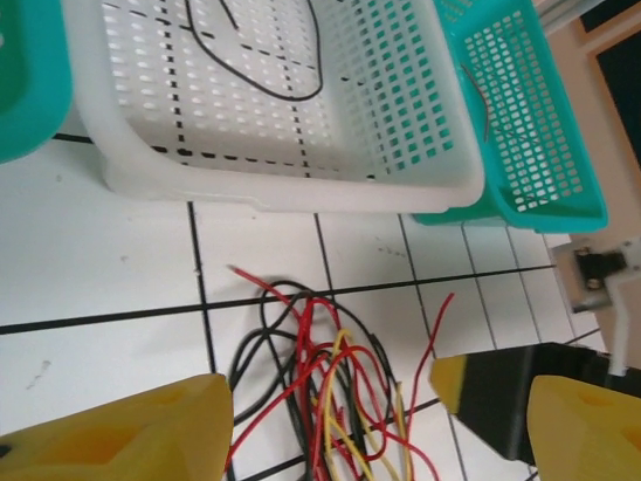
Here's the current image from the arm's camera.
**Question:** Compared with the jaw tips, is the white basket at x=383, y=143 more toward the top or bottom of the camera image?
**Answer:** top

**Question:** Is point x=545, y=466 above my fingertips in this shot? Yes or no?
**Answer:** no

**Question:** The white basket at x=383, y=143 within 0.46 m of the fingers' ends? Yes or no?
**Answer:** yes

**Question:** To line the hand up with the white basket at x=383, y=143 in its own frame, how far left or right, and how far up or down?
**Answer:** 0.006 m right, then 0.034 m down

